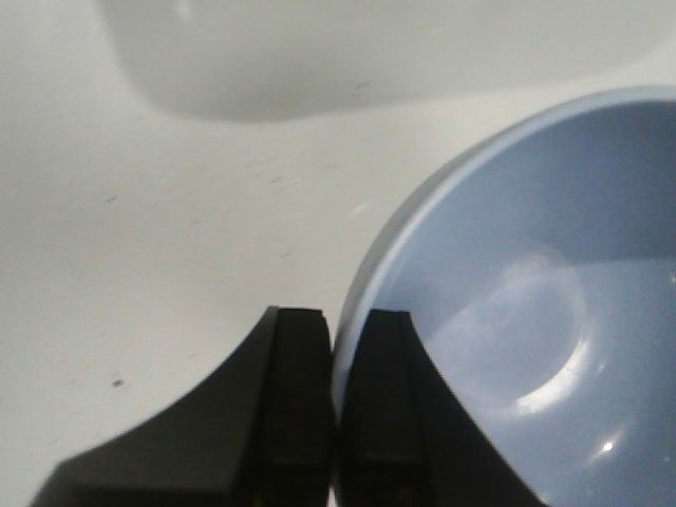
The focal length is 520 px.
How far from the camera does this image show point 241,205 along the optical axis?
24.1 centimetres

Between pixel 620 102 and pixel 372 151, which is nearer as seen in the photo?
pixel 620 102

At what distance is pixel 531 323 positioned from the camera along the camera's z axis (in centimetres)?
15.9

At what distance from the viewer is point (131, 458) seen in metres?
0.065

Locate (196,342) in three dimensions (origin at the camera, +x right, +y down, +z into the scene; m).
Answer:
(-0.066, 0.052, 0.241)

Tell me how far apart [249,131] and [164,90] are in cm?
4.3

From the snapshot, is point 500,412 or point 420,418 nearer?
point 420,418

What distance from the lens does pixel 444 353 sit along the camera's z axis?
15.6 centimetres

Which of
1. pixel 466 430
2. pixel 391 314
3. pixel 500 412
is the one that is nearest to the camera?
pixel 466 430

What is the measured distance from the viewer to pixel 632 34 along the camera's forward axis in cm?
25.3

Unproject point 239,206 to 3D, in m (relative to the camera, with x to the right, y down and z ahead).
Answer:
(-0.046, -0.011, 0.241)

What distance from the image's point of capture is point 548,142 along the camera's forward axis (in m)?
0.128

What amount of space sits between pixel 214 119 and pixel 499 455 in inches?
8.02

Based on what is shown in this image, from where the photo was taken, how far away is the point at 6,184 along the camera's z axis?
23.7cm

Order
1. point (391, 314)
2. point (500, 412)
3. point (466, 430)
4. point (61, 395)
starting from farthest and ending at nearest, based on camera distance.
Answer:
point (61, 395) → point (500, 412) → point (391, 314) → point (466, 430)

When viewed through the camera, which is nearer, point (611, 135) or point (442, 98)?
point (611, 135)

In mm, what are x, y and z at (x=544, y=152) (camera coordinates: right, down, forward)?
(51, -19, 130)

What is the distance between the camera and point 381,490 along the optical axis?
2.85 inches

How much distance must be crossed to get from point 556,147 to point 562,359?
0.232 feet

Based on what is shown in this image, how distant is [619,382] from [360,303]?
0.099 meters

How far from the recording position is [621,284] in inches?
6.25

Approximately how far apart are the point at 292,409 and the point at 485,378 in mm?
96

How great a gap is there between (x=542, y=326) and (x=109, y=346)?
0.187 meters
